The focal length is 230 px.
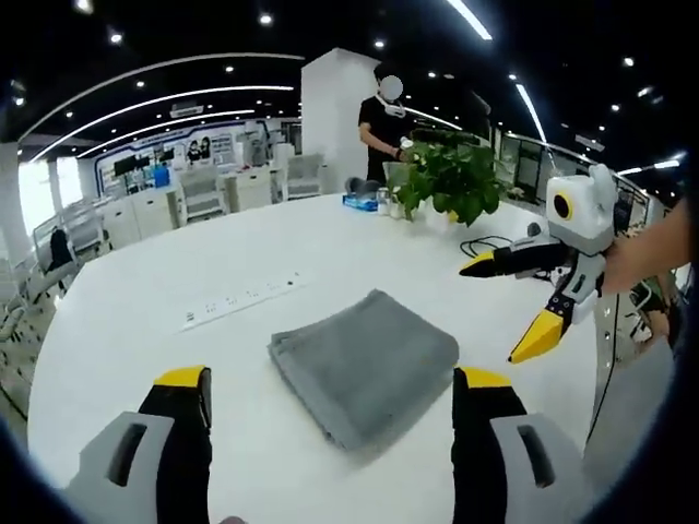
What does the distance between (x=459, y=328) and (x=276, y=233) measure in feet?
1.81

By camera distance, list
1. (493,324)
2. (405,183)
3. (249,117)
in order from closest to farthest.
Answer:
(493,324)
(405,183)
(249,117)

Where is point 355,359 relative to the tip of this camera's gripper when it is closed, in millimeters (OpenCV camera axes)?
(17, 53, 119)

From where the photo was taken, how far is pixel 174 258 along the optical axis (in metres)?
0.52

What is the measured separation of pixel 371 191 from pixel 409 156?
204mm

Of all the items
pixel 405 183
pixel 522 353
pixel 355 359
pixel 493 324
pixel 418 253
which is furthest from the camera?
pixel 405 183

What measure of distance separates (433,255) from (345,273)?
0.24 metres

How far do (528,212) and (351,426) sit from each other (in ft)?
5.90

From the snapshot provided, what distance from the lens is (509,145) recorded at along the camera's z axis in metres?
4.64

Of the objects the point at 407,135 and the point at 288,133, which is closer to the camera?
the point at 407,135

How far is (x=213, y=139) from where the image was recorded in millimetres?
4593

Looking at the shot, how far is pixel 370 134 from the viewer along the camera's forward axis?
142.1cm

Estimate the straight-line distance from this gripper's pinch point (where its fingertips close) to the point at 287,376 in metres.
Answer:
0.14

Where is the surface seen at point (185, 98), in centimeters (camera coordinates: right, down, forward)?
(-396.4, -422.3, 361.4)

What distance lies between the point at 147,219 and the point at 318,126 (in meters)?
2.67

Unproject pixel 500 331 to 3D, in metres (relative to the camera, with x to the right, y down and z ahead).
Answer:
(0.271, 0.111, 0.319)

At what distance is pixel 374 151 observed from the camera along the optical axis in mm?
1495

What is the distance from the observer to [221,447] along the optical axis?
0.532 ft

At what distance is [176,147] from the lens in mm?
4140

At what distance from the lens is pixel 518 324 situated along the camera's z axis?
0.33 m

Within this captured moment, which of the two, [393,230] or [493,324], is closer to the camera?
[493,324]

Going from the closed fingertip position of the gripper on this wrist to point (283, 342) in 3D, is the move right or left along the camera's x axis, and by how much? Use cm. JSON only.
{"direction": "left", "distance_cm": 6.9}

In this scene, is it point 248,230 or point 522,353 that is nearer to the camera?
point 522,353

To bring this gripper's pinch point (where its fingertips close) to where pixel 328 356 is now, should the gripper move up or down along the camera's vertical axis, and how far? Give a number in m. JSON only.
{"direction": "down", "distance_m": 0.051}

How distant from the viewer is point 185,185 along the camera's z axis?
189.9cm

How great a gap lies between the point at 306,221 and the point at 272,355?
578 mm

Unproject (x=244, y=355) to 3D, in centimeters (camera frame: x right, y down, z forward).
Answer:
(-13.5, 12.2, 28.2)
